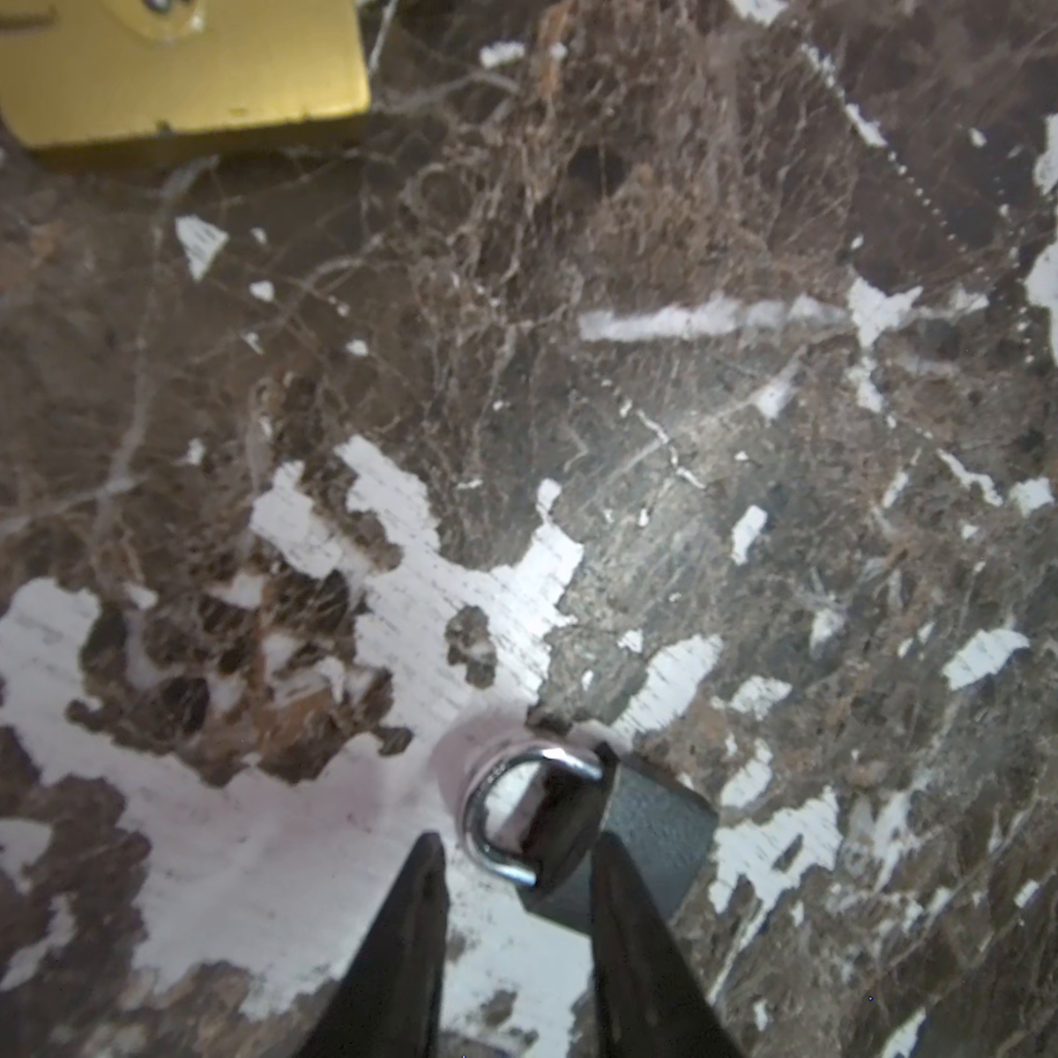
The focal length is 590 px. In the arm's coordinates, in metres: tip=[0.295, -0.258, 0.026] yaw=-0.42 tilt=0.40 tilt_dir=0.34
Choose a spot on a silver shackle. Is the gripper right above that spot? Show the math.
Silver shackle: at (496, 825)
Where the gripper would land: (482, 804)
Gap right in the picture ≈ 0.004 m
Gap up in the picture ≈ -0.007 m
Picture right, in the arm's axes = (cos(yaw), sin(yaw)) = (cos(-0.42), sin(-0.42)) = (0.913, -0.408)
Picture up, in the arm's axes = (-sin(yaw), cos(yaw)) = (0.408, 0.913)
Move = gap right × picture right + gap up × picture up = 0.004 × (0.913, -0.408) + (-0.007) × (0.408, 0.913) = (0.001, -0.008) m
Target = tip + move = (0.295, -0.258) + (0.001, -0.008) = (0.296, -0.266) m
Distance to move = √(0.001² + (-0.008)²) = 0.008 m
Lined up (within 0.02 m)? 0.008 < 0.02, so yes
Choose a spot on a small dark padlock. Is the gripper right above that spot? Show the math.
Small dark padlock: at (658, 825)
Where the gripper would land: (482, 804)
Gap right in the picture ≈ 0.032 m
Gap up in the picture ≈ -0.005 m
Picture right, in the arm's axes = (cos(yaw), sin(yaw)) = (cos(-0.42), sin(-0.42)) = (0.913, -0.408)
Picture up, in the arm's axes = (-sin(yaw), cos(yaw)) = (0.408, 0.913)
Move = gap right × picture right + gap up × picture up = 0.032 × (0.913, -0.408) + (-0.005) × (0.408, 0.913) = (0.027, -0.018) m
Target = tip + move = (0.295, -0.258) + (0.027, -0.018) = (0.322, -0.276) m
Distance to move = √(0.027² + (-0.018)²) = 0.032 m
Lined up (within 0.02 m)? 0.032 ≥ 0.02, so no
